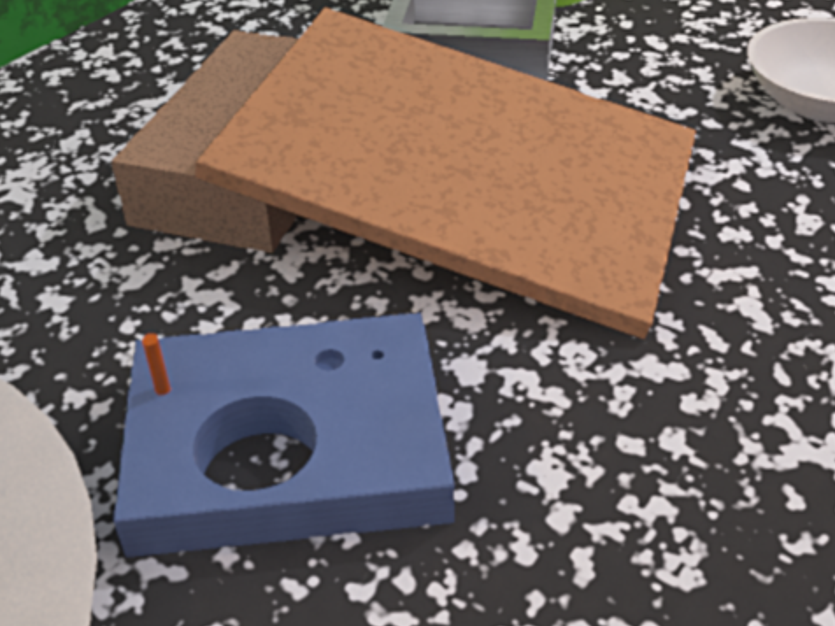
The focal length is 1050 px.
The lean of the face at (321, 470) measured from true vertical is 90 degrees.
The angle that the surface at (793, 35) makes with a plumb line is 29 degrees.
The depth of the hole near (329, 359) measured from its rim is 0.4 centimeters.
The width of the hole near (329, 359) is 1.0 centimeters.
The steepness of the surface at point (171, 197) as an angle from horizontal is 90 degrees.
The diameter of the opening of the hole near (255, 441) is 3.7 centimeters.
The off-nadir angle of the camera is 48 degrees.
